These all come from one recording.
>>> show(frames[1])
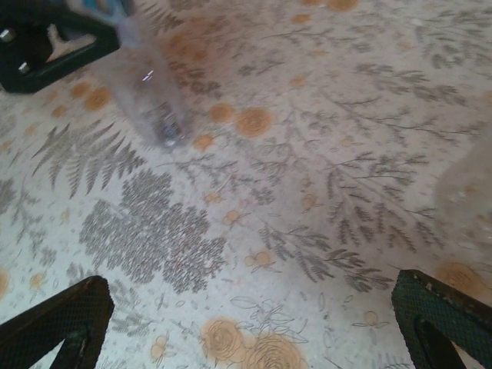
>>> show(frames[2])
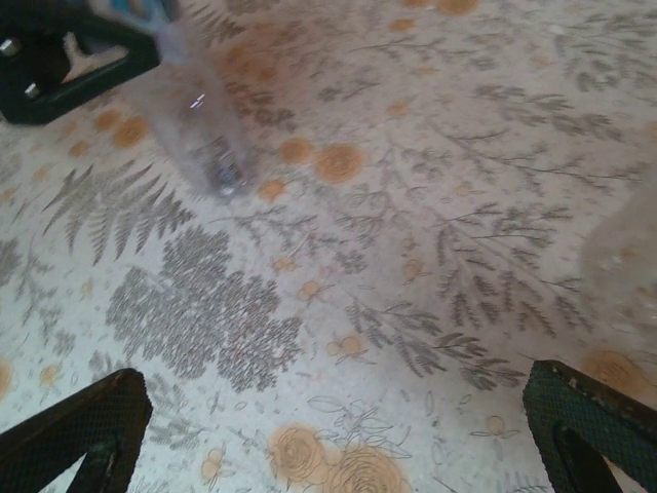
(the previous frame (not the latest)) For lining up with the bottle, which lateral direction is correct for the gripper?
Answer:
left
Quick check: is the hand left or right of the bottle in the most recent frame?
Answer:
right
